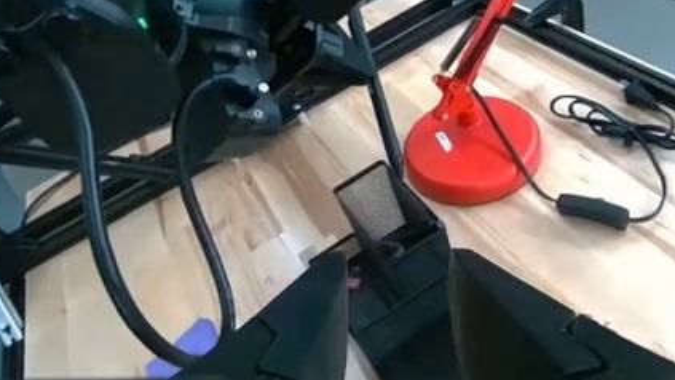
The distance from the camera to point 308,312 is 7.6 centimeters.
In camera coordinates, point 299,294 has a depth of 8.2 centimeters.
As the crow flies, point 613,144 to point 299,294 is 53.2 centimeters.
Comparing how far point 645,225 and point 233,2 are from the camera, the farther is point 645,225.
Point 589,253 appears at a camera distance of 45.1 centimeters.
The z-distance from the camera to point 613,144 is 52.2 centimeters.
